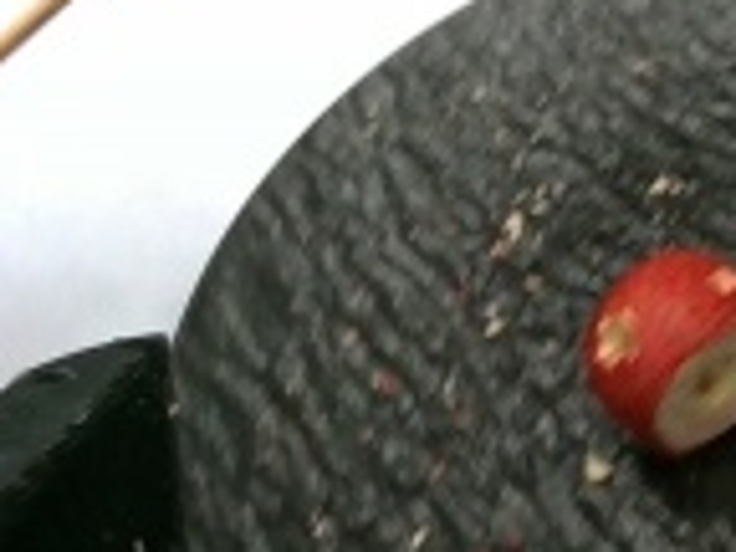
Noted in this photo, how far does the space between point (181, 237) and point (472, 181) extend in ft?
0.29

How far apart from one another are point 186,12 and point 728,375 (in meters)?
0.26

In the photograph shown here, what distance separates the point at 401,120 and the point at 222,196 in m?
0.07

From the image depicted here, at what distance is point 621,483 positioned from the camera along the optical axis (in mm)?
176

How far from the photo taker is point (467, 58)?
0.25 m

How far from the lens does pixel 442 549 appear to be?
0.594 feet

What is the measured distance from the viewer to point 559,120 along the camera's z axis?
0.23m

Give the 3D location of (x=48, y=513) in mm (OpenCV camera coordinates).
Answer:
(-21, 16, 77)

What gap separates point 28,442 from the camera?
0.08 metres

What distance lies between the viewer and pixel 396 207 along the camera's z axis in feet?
0.78

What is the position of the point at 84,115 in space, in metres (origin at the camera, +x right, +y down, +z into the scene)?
(-0.083, -0.048, 0.354)

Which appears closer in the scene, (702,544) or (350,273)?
(702,544)

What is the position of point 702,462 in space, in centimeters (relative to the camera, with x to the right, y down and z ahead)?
(5.4, 3.0, 17.2)

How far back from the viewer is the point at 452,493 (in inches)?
7.40

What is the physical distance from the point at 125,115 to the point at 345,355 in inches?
6.17

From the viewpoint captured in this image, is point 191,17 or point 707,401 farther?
point 191,17

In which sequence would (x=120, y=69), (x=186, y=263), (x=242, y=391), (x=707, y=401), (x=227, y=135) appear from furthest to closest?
(x=120, y=69) → (x=227, y=135) → (x=186, y=263) → (x=242, y=391) → (x=707, y=401)

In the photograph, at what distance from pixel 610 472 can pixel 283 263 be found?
0.286 feet

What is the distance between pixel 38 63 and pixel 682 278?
28.4 centimetres

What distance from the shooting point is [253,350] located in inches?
8.75

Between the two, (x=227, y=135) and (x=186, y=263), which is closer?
(x=186, y=263)

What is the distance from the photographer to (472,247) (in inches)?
8.85

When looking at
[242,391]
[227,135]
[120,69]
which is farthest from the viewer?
[120,69]
